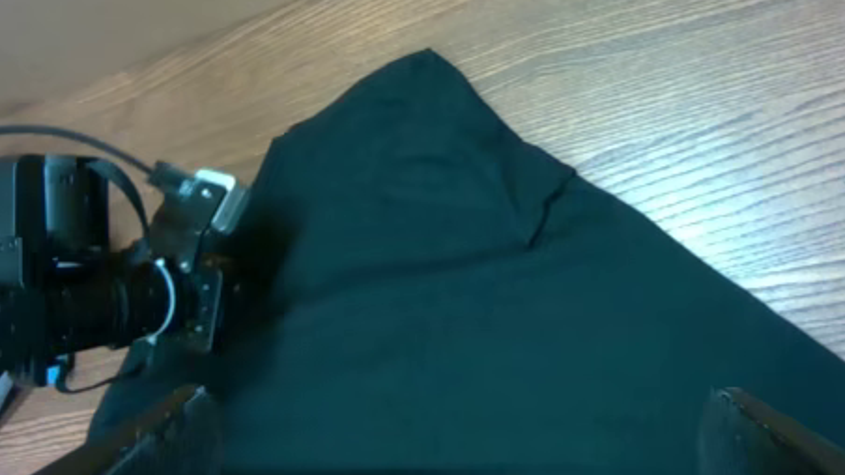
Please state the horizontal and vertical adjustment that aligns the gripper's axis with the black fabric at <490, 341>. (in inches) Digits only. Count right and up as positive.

+1, -9

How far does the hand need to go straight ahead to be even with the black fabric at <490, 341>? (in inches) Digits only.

13

